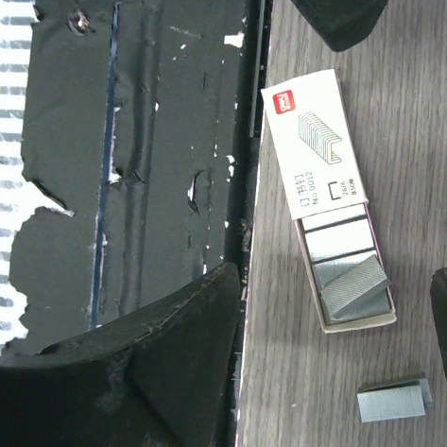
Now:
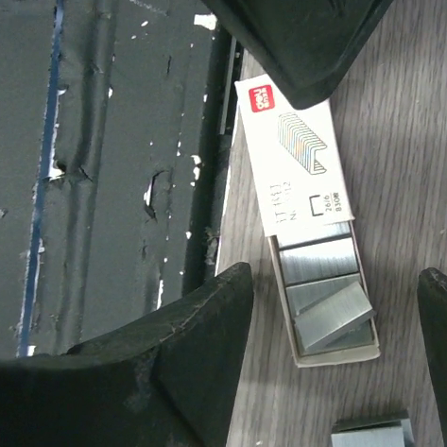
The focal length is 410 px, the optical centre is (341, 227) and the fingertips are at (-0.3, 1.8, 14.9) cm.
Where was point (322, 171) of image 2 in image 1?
[338, 161]
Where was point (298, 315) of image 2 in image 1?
[323, 288]
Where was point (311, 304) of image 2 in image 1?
[334, 278]
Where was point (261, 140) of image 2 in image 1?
[285, 137]
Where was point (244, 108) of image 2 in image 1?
[269, 111]
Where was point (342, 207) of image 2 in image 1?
[357, 191]
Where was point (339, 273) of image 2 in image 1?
[357, 250]
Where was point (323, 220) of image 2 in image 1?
[341, 203]
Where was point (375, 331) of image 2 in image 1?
[391, 299]
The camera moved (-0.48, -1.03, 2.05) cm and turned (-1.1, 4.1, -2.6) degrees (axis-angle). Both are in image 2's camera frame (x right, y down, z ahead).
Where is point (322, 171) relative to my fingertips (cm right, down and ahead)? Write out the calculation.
Same point in image 1: (338, 161)
Lens distortion: small
With the camera's turn undone = (338, 161) rotated by (1.1, -4.1, 2.6) degrees = (312, 152)
Parallax in y = 152 - 171 = -19 px
Pixels from centre = 152 - 227 = -75 px
Depth = (focal length · move down - pixels from centre · move ahead) / parallax = (410 · (-1.03) - (-75) · 2.05) / (-19) = (-422.3 - (-153.75)) / (-19) = -268.55 / (-19) = 14.1 cm
Right of the camera = (x - centre x) · depth / focal length = (322 - 341) · 14.1 / 410 = -0.7 cm
Down from the camera = (y - centre y) · depth / focal length = (171 - 227) · 14.1 / 410 = -1.9 cm
From the fingertips = (right, down, depth) - fingertips = (-0.7, -1.9, 14.1) - (-0.3, 1.8, 14.9) = (-0.4, -3.7, -0.8) cm
Is that point where the fingertips would close? no
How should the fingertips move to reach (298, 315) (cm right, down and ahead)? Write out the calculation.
Same point in image 1: (323, 288)
Lens distortion: small
With the camera's turn undone = (323, 288) rotated by (1.1, -4.1, 2.6) degrees = (291, 279)
Parallax in y = 279 - 315 = -36 px
Pixels from centre = 279 - 227 = 52 px
Depth = (focal length · move down - pixels from centre · move ahead) / parallax = (410 · (-1.03) - 52 · 2.05) / (-36) = (-422.3 - 106.6) / (-36) = -528.9 / (-36) = 14.7 cm
Right of the camera = (x - centre x) · depth / focal length = (298 - 341) · 14.7 / 410 = -1.5 cm
Down from the camera = (y - centre y) · depth / focal length = (315 - 227) · 14.7 / 410 = 3.2 cm
From the fingertips = (right, down, depth) - fingertips = (-1.5, 3.2, 14.7) - (-0.3, 1.8, 14.9) = (-1.2, 1.4, -0.2) cm
Is that point where the fingertips would close? yes
